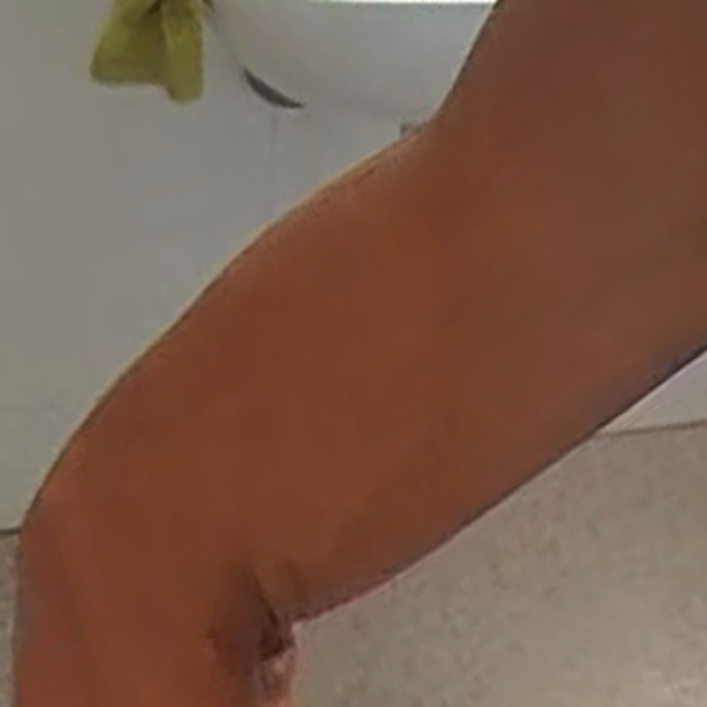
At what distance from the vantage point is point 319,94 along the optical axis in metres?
0.975

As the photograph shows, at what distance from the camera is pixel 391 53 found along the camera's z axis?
97.2cm

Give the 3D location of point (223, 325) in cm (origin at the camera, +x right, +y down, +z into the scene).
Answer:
(-3.0, -0.7, 32.6)

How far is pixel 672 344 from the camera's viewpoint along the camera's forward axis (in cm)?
28.2

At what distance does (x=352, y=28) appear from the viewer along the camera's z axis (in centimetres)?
93.8

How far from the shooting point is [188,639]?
0.331m

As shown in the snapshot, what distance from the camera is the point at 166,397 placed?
1.080 ft

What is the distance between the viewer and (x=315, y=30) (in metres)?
0.928

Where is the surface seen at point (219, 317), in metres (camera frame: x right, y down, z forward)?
(-0.031, -0.008, 0.328)

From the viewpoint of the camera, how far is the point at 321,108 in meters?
0.987

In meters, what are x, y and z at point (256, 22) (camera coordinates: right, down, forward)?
(-0.062, -0.213, 0.902)

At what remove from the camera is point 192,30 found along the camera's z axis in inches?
35.37
